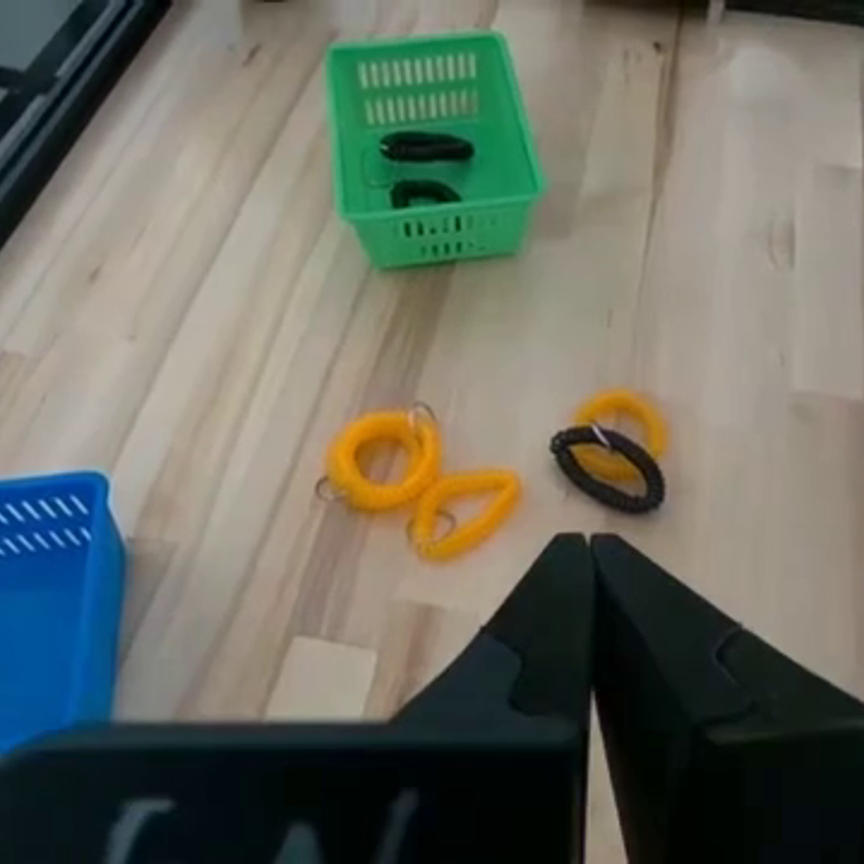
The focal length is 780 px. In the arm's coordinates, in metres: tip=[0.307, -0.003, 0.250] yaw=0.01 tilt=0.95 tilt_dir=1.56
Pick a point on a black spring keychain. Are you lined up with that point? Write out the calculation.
Black spring keychain: at (618, 500)
Spot straight below the gripper: (529, 832)
Gap right in the image ≈ 0.044 m
Gap up in the image ≈ 0.148 m
Image right, in the arm's axes = (cos(yaw), sin(yaw)) = (cos(0.01), sin(0.01)) = (1.000, 0.010)
Image up, in the arm's axes = (-sin(yaw), cos(yaw)) = (-0.010, 1.000)
Move = gap right · image right + gap up · image up = 0.044 · (1.000, 0.010) + 0.148 · (-0.010, 1.000) = (0.043, 0.148) m
Target = tip + move = (0.307, -0.003) + (0.043, 0.148) = (0.350, 0.145) m
Length of the move = √(0.043² + 0.148²) = 0.154 m
Lined up (within 0.02 m)? 0.154 ≥ 0.02, so no
